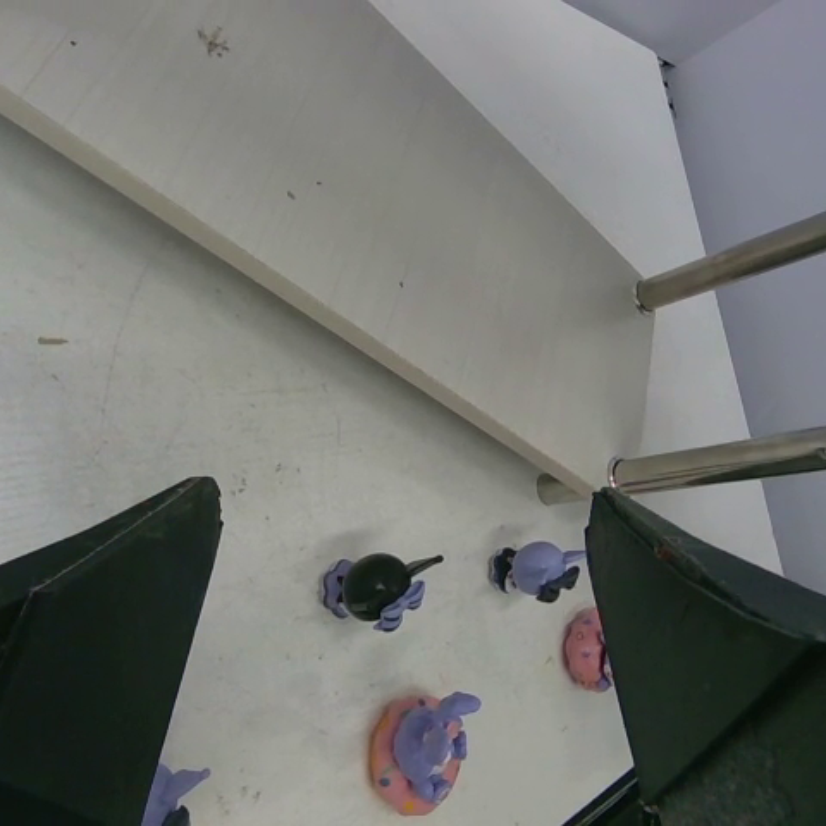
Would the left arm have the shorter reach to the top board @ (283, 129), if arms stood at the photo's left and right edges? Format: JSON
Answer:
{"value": "yes"}
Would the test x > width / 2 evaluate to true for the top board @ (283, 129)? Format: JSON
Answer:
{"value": "no"}
